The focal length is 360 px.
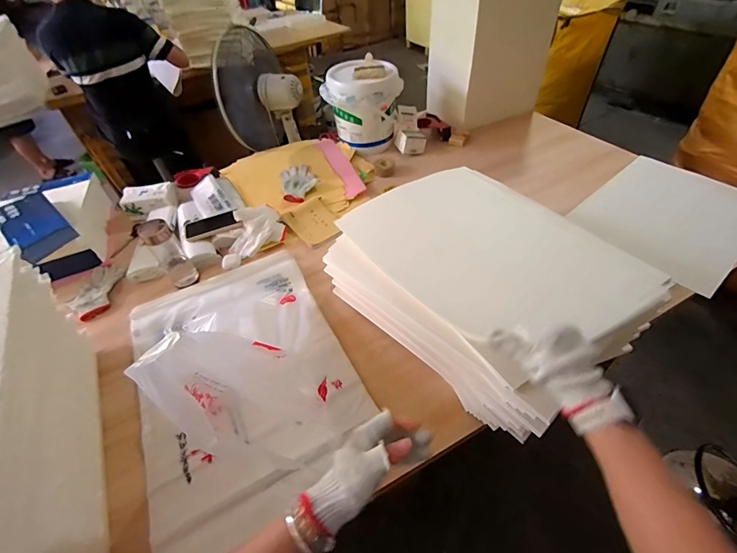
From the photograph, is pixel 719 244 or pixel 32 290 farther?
pixel 719 244

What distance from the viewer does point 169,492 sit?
23.40 inches

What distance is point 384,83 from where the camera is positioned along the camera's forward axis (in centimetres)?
117.5

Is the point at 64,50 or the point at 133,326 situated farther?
the point at 64,50

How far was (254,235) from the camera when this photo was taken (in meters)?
1.01

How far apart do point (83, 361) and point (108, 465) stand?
0.665ft

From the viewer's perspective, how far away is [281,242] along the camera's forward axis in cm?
102.2

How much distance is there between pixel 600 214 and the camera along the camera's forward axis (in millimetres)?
1023

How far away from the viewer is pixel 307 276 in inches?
36.30

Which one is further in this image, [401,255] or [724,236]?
[724,236]

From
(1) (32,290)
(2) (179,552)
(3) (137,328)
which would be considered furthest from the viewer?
(3) (137,328)

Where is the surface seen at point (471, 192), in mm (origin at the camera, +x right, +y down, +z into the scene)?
(237, -192, 819)

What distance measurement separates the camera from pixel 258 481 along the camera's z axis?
1.957 ft

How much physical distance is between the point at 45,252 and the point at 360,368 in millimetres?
831

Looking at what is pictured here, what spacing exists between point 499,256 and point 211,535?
70.8cm

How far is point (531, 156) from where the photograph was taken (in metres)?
1.23

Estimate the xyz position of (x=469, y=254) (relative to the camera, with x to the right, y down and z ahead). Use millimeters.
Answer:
(216, -48, 767)

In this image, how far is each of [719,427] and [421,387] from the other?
1.52 m

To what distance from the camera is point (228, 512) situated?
57.4 centimetres

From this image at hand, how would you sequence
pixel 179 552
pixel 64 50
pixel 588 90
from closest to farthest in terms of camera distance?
pixel 179 552
pixel 64 50
pixel 588 90

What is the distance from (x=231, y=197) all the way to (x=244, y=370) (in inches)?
25.08

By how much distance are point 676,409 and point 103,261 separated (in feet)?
6.57

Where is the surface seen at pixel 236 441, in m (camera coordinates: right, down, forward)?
(-0.239, 0.299, 0.646)
